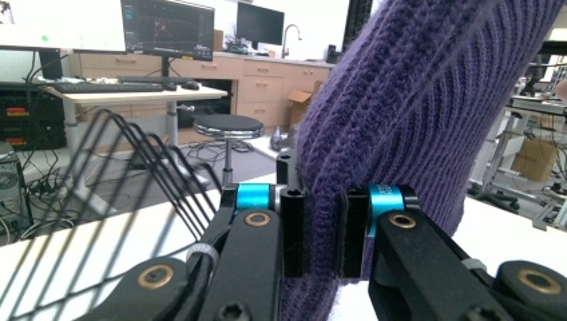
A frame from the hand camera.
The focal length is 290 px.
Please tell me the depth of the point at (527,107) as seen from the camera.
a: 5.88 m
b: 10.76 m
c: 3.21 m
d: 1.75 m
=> d
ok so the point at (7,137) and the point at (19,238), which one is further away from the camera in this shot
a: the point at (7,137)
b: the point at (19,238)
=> a
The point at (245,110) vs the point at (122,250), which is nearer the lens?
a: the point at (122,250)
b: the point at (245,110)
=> a
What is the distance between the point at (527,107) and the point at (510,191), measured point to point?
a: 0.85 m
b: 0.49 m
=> a
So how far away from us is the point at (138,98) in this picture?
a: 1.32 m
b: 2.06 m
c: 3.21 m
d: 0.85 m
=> a
